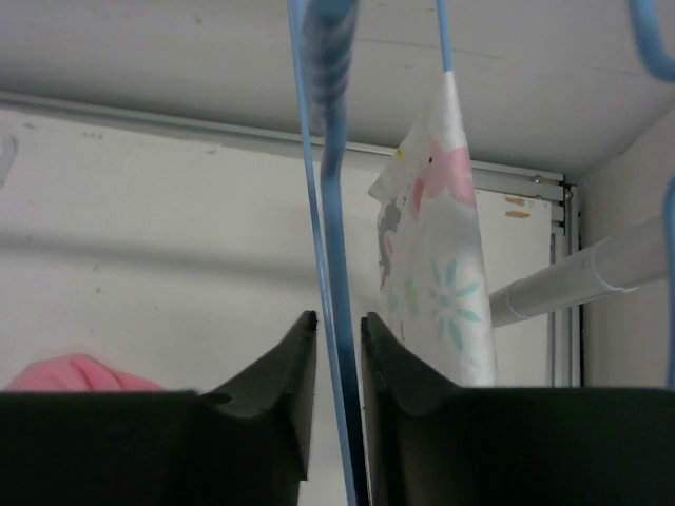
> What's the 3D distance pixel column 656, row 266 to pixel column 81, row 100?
The vector from pixel column 656, row 266 to pixel column 81, row 100 has a length of 663 millimetres.
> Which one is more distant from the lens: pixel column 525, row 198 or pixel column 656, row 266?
Between pixel column 525, row 198 and pixel column 656, row 266, the one lying at greater depth is pixel column 525, row 198.
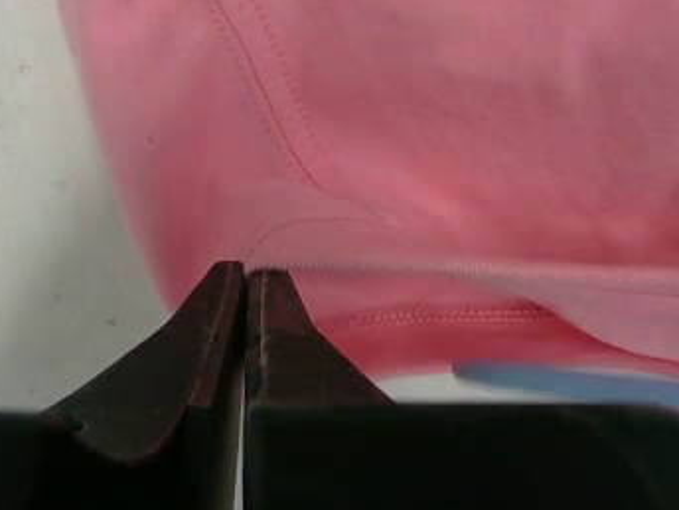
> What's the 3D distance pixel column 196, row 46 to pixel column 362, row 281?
The vector from pixel column 196, row 46 to pixel column 362, row 281 has a length of 63 millimetres.
